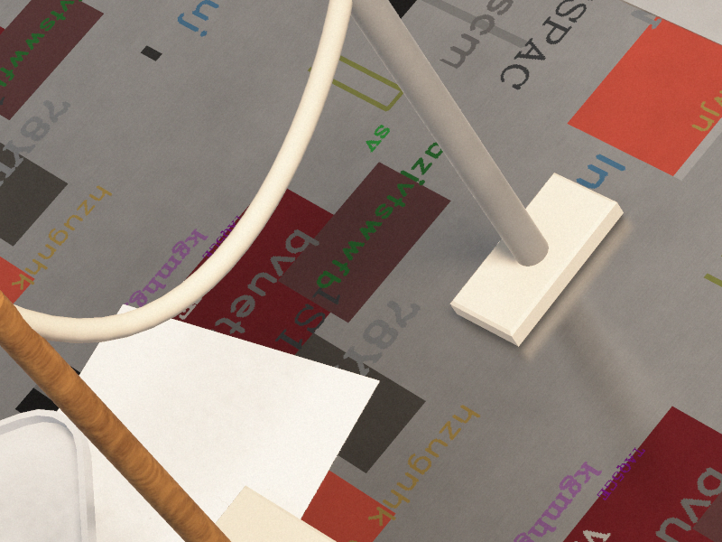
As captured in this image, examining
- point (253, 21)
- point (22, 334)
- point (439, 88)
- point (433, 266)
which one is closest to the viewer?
point (22, 334)

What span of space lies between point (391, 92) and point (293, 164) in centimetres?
32.7

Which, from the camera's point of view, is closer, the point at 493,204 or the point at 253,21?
the point at 493,204

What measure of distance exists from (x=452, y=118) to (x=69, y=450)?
354mm

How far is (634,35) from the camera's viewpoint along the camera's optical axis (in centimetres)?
183.7

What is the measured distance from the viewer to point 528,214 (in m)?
1.73

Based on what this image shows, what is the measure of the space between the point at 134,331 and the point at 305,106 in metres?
0.15

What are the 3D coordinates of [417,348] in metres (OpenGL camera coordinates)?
(0.033, -0.045, -1.771)

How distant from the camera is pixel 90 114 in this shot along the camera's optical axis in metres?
2.00

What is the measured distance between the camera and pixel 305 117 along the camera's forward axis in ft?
5.17

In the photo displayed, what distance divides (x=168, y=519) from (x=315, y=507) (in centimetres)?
14.4

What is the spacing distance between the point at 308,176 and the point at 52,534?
0.28 metres

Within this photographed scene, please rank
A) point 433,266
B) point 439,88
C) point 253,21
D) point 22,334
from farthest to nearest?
point 253,21 → point 433,266 → point 439,88 → point 22,334

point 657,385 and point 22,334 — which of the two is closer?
point 22,334

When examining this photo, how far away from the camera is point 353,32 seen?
193.9cm

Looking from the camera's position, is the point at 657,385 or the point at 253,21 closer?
the point at 657,385

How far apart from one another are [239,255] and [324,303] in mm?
251

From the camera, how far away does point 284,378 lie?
1801 mm

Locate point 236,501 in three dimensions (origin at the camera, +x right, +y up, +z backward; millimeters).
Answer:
(-72, -134, -1743)

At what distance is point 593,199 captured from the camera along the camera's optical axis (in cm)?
175.8

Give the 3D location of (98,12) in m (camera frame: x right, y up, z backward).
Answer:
(-0.179, 0.176, -2.053)

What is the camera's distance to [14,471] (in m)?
1.84

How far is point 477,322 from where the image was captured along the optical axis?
1.75m
